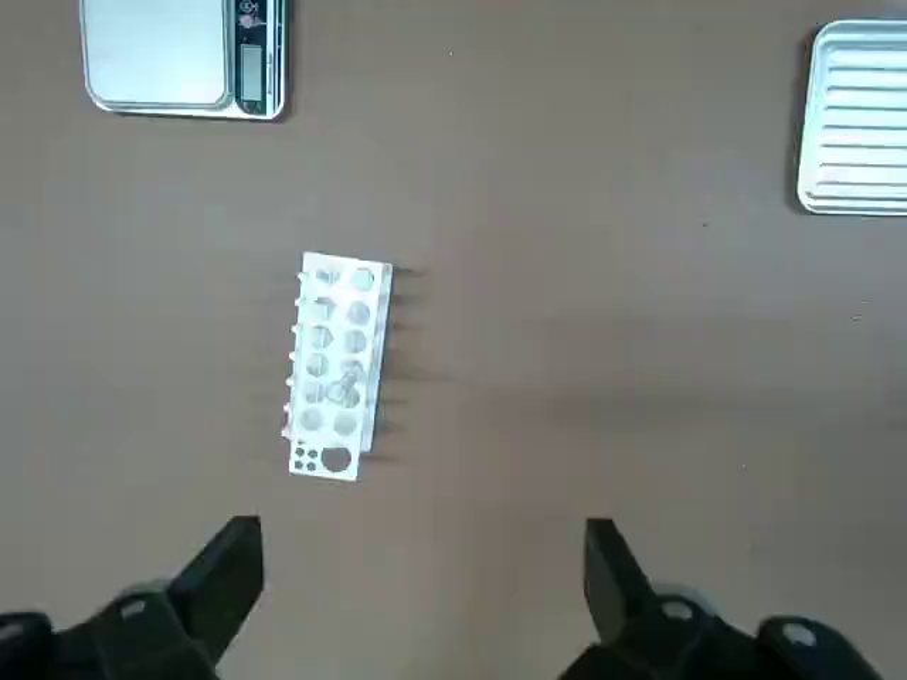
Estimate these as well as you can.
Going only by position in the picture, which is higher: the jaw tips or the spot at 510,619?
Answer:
The jaw tips are higher in the picture.
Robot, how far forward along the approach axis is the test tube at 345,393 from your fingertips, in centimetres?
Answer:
38.5 centimetres in the pointing direction.
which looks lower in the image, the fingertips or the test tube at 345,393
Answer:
The fingertips are lower in the image.
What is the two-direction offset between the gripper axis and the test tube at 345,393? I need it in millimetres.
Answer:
The gripper should go 108 millimetres left and 44 millimetres down.
